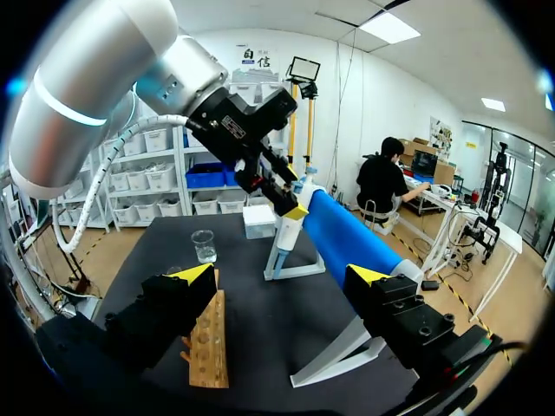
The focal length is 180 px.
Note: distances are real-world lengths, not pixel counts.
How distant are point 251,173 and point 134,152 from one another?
7.130ft

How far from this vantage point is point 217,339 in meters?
0.254

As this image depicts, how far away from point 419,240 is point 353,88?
232.3 centimetres

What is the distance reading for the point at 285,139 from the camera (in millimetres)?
2228

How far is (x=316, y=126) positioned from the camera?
2314 mm

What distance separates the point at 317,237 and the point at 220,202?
186.8 cm

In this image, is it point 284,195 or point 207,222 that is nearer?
point 284,195

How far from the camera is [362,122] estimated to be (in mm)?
2420

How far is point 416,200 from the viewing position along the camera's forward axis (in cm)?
259.8

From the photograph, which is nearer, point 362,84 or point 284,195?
point 284,195

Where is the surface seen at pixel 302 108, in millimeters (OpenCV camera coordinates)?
(276, -1226, 2164)

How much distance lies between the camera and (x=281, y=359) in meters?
0.241

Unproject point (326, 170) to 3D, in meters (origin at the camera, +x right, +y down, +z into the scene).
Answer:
(0.660, -0.469, 2.582)

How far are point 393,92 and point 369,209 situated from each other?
91.90 inches

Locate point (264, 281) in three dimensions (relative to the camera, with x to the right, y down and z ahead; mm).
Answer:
(-41, 202, 438)

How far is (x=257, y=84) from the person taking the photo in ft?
5.163

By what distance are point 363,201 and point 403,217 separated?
142.0cm

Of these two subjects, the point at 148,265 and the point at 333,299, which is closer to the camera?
the point at 333,299

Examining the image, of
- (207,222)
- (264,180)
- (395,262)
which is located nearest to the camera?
(395,262)

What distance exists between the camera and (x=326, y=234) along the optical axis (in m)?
0.227

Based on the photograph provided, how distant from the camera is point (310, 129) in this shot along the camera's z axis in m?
1.956

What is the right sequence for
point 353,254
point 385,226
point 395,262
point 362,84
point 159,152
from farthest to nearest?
1. point 362,84
2. point 385,226
3. point 159,152
4. point 353,254
5. point 395,262

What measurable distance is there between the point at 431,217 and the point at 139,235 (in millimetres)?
4444
